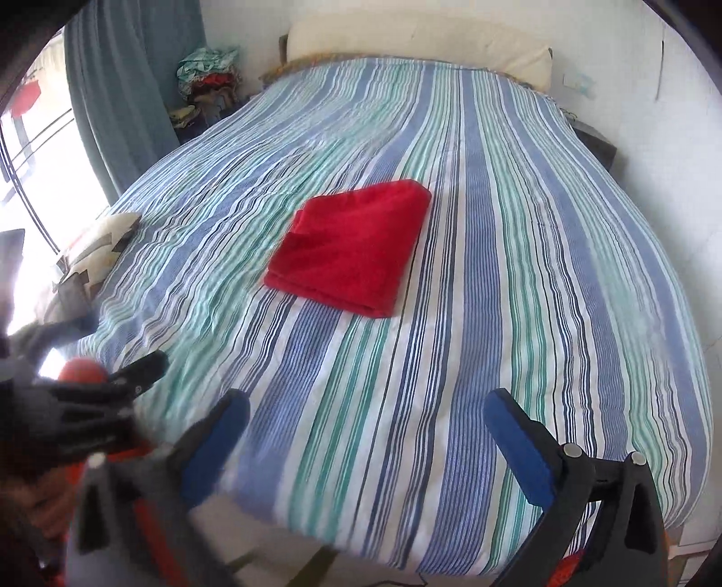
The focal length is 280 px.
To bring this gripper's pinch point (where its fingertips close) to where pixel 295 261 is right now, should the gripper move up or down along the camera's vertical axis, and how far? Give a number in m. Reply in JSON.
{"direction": "up", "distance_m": 0.103}

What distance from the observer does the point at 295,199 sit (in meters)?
0.512

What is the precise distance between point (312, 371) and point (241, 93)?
94.70 inches

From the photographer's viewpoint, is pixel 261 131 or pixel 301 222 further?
pixel 261 131

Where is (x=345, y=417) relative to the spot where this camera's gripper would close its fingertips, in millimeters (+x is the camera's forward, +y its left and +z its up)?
(143, 23, -76)

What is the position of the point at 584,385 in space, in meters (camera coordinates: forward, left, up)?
(0.264, -0.279, -0.097)

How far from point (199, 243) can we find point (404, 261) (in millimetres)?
394

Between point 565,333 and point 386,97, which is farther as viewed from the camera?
point 386,97

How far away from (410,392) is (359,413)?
2.31 inches

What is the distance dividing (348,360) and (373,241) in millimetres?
169

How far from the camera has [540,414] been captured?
0.839 ft

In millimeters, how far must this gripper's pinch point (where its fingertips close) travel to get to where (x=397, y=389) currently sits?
169

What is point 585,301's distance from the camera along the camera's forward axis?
33.4cm

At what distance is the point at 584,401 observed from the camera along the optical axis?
0.829ft

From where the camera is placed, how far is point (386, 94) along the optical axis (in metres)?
1.030

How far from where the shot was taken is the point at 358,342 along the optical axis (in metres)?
0.323

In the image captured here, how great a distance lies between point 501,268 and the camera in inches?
14.83

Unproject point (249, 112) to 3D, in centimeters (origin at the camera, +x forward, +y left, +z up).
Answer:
(106.1, 59.7, 100.7)

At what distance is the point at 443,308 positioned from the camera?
1.116 ft

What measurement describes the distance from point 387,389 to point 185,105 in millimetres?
2413

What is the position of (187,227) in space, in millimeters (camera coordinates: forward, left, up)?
(510, 400, 183)

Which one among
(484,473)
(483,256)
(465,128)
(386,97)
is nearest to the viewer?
(484,473)

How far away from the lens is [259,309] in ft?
1.188

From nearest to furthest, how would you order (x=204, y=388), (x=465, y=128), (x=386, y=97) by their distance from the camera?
(x=204, y=388) → (x=465, y=128) → (x=386, y=97)

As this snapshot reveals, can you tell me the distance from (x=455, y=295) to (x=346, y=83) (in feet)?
4.609

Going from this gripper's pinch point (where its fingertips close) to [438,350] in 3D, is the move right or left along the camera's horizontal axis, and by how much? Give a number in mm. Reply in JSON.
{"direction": "right", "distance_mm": 81}

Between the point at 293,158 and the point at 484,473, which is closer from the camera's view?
the point at 484,473
